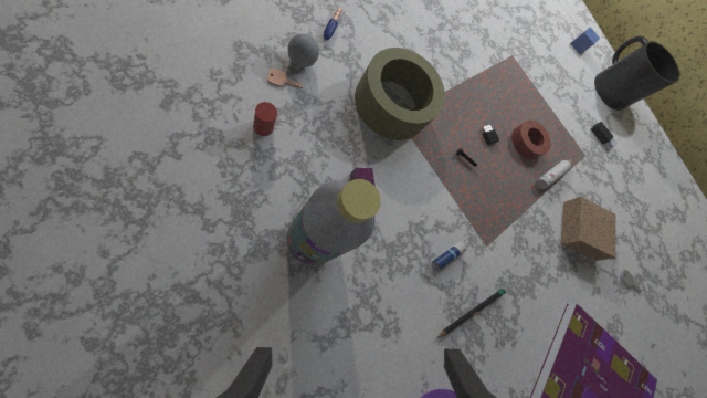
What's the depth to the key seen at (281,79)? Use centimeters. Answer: Looks like 42.6 centimeters.
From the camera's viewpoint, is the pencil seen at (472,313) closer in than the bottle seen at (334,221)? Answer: Nope.
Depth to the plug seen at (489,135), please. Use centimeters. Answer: Its depth is about 51.0 centimeters.
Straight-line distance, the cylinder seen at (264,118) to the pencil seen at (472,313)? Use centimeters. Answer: Roughly 33.6 centimeters.
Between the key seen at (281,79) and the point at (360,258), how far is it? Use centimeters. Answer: I'd say 24.4 centimeters.
